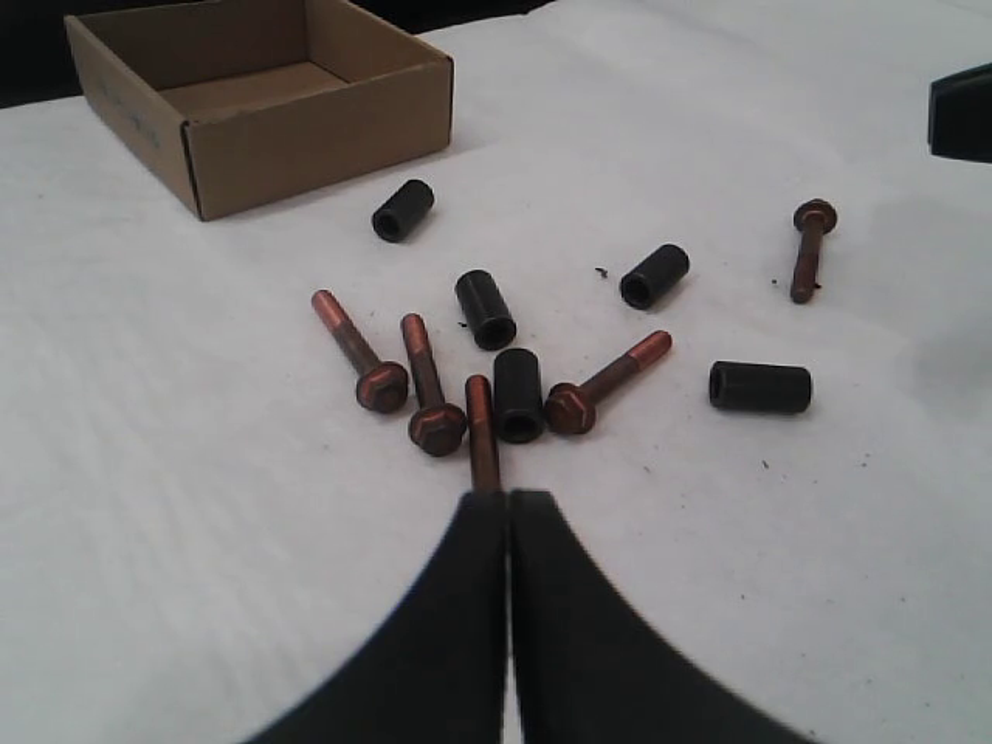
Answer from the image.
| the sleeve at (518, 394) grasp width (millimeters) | 17 |
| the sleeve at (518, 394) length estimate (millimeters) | 36 |
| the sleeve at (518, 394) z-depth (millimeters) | 266 |
